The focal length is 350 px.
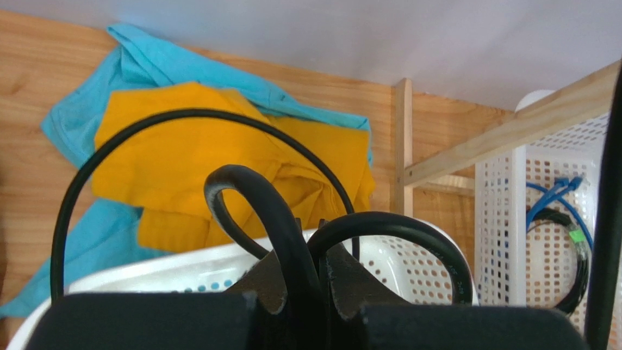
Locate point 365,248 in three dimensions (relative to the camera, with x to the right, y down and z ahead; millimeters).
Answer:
(58, 78, 372)

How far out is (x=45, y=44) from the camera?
1.218 ft

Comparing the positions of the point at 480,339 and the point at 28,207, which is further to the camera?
the point at 28,207

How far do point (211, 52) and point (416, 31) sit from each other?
233 millimetres

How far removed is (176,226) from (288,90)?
210mm

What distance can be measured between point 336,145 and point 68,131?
10.32 inches

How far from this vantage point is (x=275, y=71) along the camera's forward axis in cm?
43.9

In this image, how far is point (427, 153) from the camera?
46.8cm

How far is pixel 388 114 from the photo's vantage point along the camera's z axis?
1.532 ft

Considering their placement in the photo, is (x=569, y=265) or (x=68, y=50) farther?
(x=569, y=265)

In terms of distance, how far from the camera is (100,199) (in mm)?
343

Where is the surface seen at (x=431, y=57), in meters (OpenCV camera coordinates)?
(0.143, -0.138, 0.420)

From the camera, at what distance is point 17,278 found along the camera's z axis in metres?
0.312

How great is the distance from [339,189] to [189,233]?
14.8 cm

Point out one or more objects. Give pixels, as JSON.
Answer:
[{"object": "separate black cable", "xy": [283, 223]}]

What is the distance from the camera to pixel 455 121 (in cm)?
49.5

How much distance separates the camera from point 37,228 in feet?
1.070
